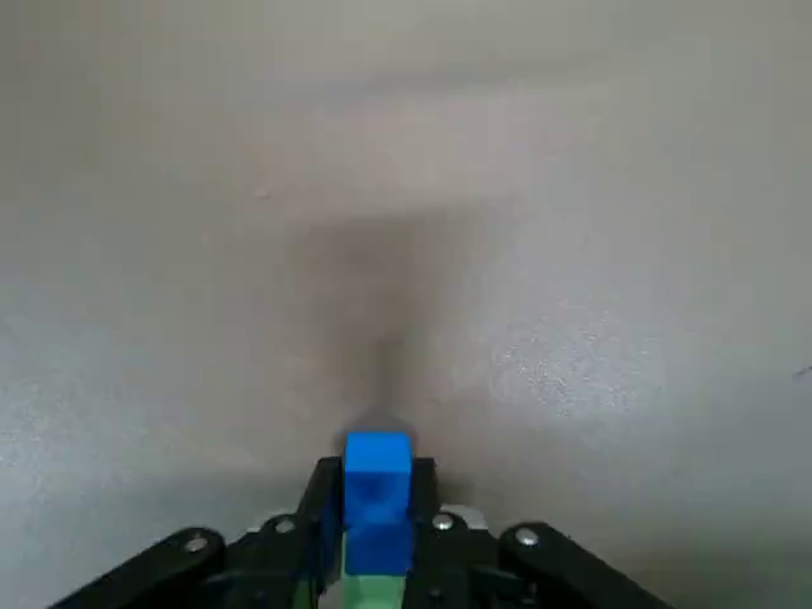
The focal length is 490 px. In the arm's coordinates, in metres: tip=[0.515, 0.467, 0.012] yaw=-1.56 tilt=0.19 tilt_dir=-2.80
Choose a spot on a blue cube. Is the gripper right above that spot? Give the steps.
Blue cube: at (377, 492)
Where the gripper would land: (380, 478)
Error right in the image ~ 0.000 m
Error up in the image ~ 0.011 m (as if seen from straight overhead; perspective puts the point's pixel below the landing spot)
Image right, in the arm's axes = (cos(yaw), sin(yaw)) = (cos(-1.56), sin(-1.56)) = (0.011, -1.000)
Image up, in the arm's axes = (-sin(yaw), cos(yaw)) = (1.000, 0.011)
Move = error right * image right + error up * image up = 0.000 * (0.011, -1.000) + 0.011 * (1.000, 0.011) = (0.011, 0.000) m
Goal = tip + move = (0.515, 0.467) + (0.011, 0.000) = (0.526, 0.467) m
Length of the move = sqrt(0.011**2 + 0.000**2) = 0.011 m
Lined up (within 0.02 m)? 0.011 < 0.02, so yes
